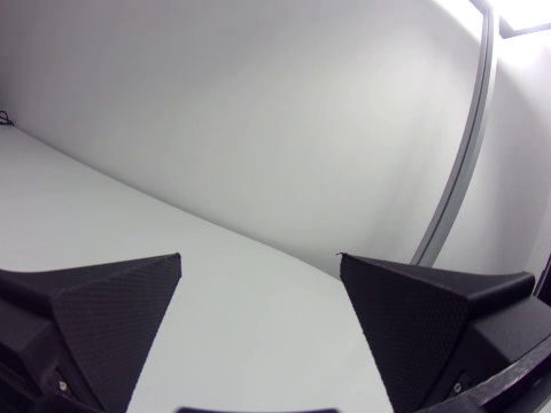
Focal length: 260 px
### How far off is the spot at pixel (240, 125) from whoever took this picture (cm)? Number only.
74.2

### In three-dimensional space, how far apart are the spot at pixel (139, 199) and the spot at pixel (145, 125) (cm)? Number only.
23.0

### Which is further off, the spot at pixel (340, 227) or the spot at pixel (139, 199)?
spot at pixel (340, 227)

### Check if the spot at pixel (126, 320) is closer to camera than the spot at pixel (145, 125). True or false?
true

### What's the spatial distance between the spot at pixel (240, 125) and the spot at pixel (152, 24) (cm)? Number only.
46.6

### Camera-to-spot at pixel (152, 24) range (cm)? Number only.
62.0

### What distance is there between the spot at pixel (340, 227) and the spot at pixel (126, 320) (cm)? Number only.
83.6

### Guess how far the spot at pixel (211, 187) is from the lens. In cm, please. Number only.
77.7

